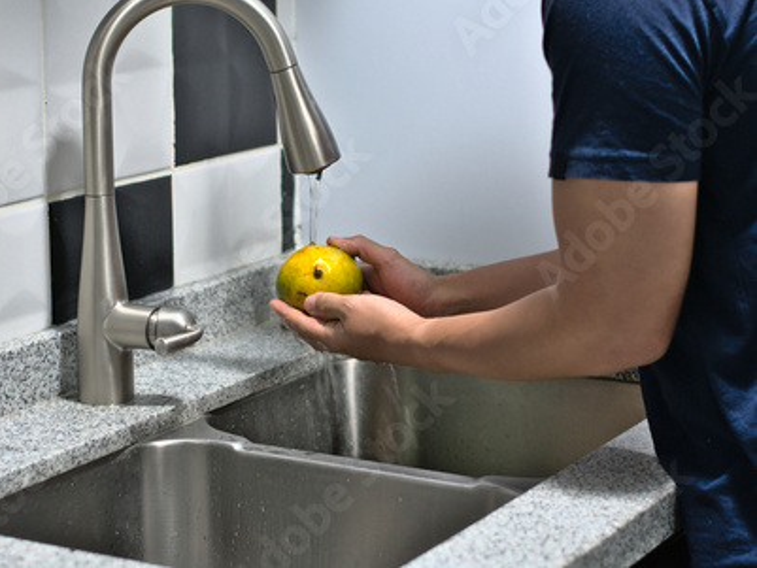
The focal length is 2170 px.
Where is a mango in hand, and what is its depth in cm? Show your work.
Position in the image: (318, 274)
Opposite edges: (276, 282), (359, 268)
Size in the image = √((359 - 276)² + (282 - 268)²) = 84 px
Physical size ≈ 7.9 cm
Distance from the camera = focal length · physical size / size in the image = 2170 · 7.9 / 84 = 204.1 cm
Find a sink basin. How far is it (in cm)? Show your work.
Position in the image: (438, 417)
Opposite edges: (212, 414), (639, 421)
Size in the image = √((639 - 212)² + (421 - 414)²) = 427 px
Physical size ≈ 43.5 cm
Distance from the camera = focal length · physical size / size in the image = 2170 · 43.5 / 427 = 221.1 cm
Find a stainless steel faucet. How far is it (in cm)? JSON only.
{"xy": [100, 217], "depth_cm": 195.5}
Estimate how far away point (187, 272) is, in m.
2.198
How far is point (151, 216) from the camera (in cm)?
213.9
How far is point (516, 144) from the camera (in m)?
2.225
